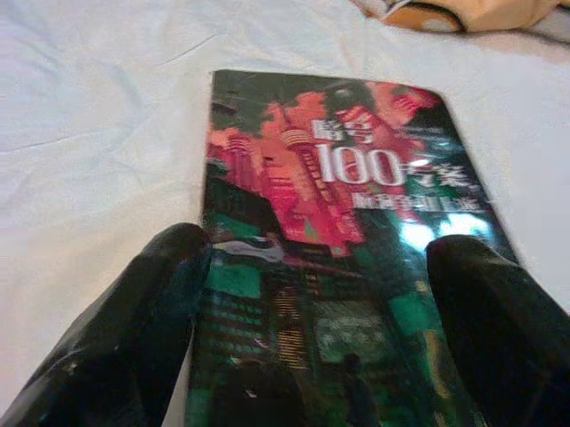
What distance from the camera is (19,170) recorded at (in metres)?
0.159

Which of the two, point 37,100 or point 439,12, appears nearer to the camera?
point 37,100

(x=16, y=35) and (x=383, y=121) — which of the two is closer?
(x=383, y=121)

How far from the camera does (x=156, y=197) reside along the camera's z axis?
15.8cm

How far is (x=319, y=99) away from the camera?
183 millimetres

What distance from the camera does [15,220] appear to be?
0.469 feet

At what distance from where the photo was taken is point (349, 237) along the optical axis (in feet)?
0.419

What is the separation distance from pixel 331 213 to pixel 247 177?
3.7cm

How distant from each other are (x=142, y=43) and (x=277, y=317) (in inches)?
8.54

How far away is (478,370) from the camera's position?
2.85 inches

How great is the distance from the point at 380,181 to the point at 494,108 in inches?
6.77

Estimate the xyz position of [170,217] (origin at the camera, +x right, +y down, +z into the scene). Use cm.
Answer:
(-4.8, 0.1, 15.1)

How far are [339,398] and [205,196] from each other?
0.272 ft

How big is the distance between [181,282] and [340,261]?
2.38 inches

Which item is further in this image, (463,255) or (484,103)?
(484,103)

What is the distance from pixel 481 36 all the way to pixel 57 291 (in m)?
0.372

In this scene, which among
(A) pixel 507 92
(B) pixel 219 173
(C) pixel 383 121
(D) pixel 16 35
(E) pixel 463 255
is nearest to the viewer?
(E) pixel 463 255

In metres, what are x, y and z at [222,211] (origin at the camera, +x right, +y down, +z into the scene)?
(-0.023, -0.002, 0.131)

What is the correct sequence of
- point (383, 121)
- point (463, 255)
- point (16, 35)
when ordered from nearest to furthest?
point (463, 255) → point (383, 121) → point (16, 35)

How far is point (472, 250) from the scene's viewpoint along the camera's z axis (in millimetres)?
83

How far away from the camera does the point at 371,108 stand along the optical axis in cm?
18.2

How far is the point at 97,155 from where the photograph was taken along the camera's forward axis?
171 millimetres

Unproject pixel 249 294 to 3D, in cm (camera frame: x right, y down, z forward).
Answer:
(-1.1, 2.4, 10.9)
